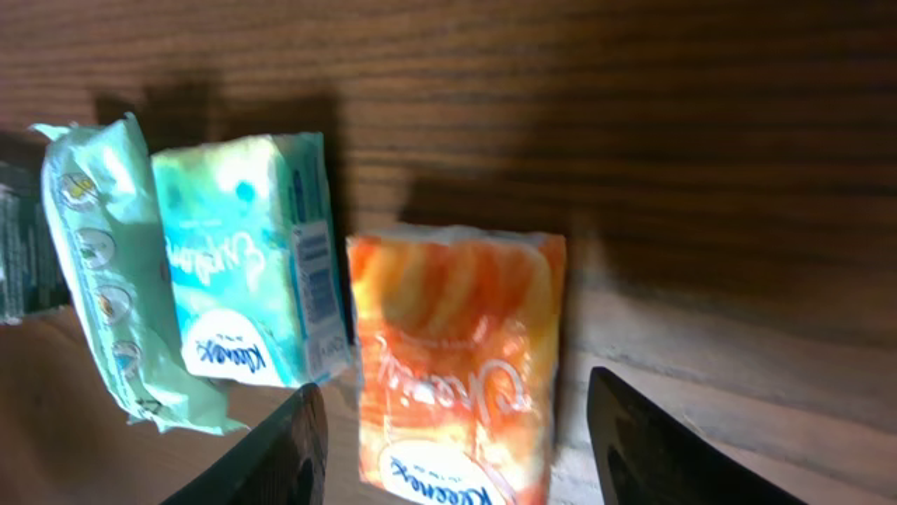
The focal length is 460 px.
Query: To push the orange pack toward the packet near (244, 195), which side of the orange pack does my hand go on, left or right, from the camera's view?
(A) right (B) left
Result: A
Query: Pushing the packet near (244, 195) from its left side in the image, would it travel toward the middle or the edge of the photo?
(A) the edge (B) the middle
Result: B
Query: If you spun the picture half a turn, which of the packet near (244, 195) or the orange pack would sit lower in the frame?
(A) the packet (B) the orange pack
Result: A
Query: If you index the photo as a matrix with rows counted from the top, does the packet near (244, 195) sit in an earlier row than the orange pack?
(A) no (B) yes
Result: B
